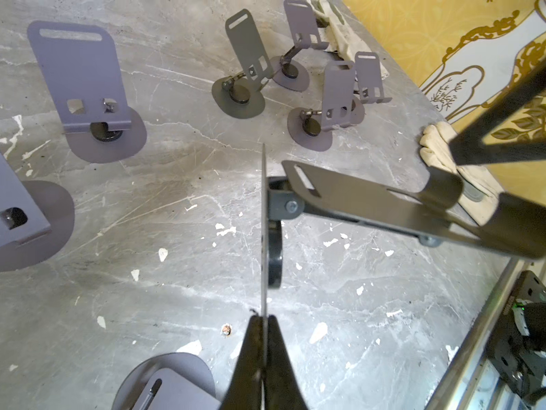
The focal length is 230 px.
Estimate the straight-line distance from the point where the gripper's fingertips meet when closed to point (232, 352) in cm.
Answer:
15.9

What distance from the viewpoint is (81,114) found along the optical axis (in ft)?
0.68

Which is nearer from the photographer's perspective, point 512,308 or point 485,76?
point 512,308

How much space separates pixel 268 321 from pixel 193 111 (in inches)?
11.91

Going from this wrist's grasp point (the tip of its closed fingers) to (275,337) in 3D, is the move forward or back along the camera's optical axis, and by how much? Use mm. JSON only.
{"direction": "back", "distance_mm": 17}

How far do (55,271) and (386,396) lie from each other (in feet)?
1.17

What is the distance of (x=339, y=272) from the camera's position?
0.988 feet

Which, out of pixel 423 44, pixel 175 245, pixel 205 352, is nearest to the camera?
pixel 205 352

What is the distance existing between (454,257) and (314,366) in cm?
29.2

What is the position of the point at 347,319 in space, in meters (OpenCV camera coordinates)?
(0.087, 0.127, 0.281)

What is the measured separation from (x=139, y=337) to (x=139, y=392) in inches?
1.54

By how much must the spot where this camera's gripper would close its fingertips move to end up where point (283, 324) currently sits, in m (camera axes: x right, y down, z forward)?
(0.016, 0.073, 0.155)

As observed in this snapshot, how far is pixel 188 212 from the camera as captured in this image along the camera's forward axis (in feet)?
0.85

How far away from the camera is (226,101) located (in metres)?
0.34

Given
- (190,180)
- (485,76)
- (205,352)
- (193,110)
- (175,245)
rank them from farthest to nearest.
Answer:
(485,76) → (193,110) → (190,180) → (175,245) → (205,352)

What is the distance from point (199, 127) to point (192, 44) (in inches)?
6.45

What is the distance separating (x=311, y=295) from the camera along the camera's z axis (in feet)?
0.91

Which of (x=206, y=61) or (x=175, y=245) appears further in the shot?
(x=206, y=61)

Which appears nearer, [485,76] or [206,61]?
[206,61]

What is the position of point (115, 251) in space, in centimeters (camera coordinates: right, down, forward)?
(-15.7, 4.4, 21.8)

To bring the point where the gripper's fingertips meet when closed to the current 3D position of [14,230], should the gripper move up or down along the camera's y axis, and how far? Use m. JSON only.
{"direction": "up", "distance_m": 0.030}

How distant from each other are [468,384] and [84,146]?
0.53 metres

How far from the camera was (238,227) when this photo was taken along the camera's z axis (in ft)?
0.90

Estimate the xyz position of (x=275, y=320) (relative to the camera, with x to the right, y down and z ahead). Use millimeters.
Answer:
(1, 41, 88)

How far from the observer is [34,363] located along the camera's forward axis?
0.17 metres

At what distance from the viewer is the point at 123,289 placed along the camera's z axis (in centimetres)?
21.0

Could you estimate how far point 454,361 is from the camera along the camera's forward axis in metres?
0.31
